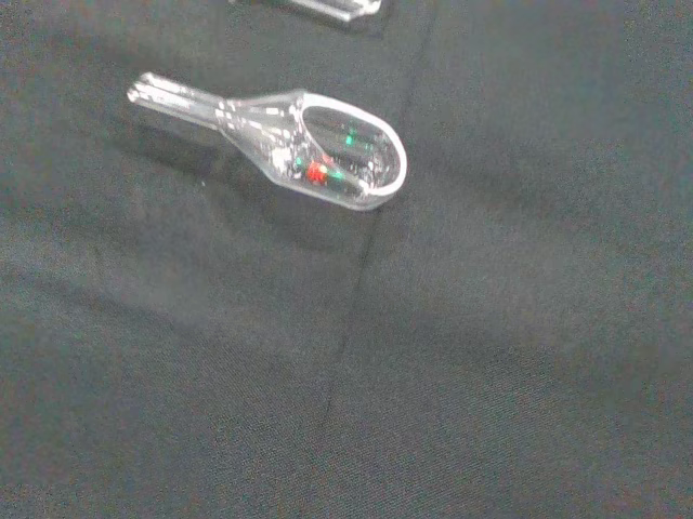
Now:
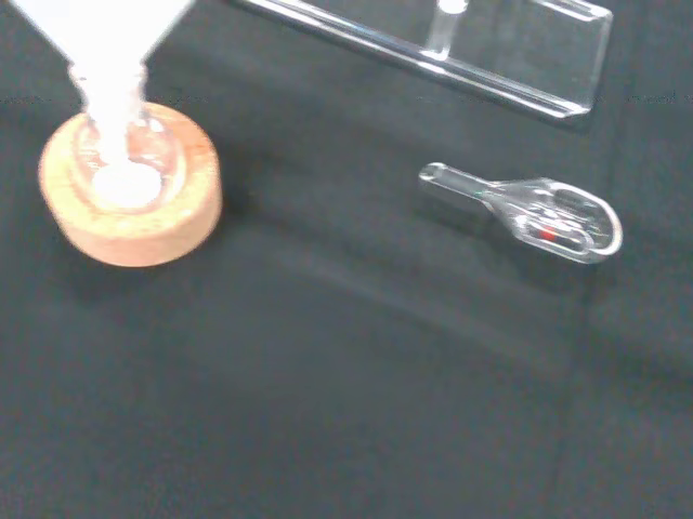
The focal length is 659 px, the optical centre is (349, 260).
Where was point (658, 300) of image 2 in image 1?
[463, 254]
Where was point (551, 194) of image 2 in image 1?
[312, 114]
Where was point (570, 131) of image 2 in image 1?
[360, 38]
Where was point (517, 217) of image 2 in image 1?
[269, 151]
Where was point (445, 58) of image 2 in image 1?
out of view
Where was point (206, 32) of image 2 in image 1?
out of view
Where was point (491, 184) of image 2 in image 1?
[225, 102]
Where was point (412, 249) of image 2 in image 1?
[111, 200]
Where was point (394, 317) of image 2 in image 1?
[71, 301]
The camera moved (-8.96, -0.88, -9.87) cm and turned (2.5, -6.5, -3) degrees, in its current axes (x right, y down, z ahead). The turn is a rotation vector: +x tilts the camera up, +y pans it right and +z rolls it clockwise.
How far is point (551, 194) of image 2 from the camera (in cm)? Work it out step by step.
Same point in image 1: (312, 114)
Lens distortion: small
Corrected for the turn = (312, 114) rotated by (-2.5, 6.5, 3) degrees = (394, 144)
Shift in x = 394 − 551 = -157 px
Pixels from centre = 394 − 349 = 45 px
Depth = (focal length × move right − pixels from centre × move ahead) ÷ shift = (659 × (-8.96) − 45 × (-9.87)) ÷ (-157) = (-5904.64 − (-444.15)) ÷ (-157) = -5460.49 ÷ (-157) = 34.8 cm
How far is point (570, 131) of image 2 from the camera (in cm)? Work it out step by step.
Same point in image 1: (360, 38)
Lens distortion: small
Corrected for the turn = (360, 38) rotated by (-2.5, 6.5, 3) degrees = (445, 71)
Shift in x = 445 − 570 = -125 px
Pixels from centre = 445 − 349 = 96 px
Depth = (focal length × move right − pixels from centre × move ahead) ÷ shift = (659 × (-8.96) − 96 × (-9.87)) ÷ (-125) = (-5904.64 − (-947.52)) ÷ (-125) = -4957.12 ÷ (-125) = 39.7 cm
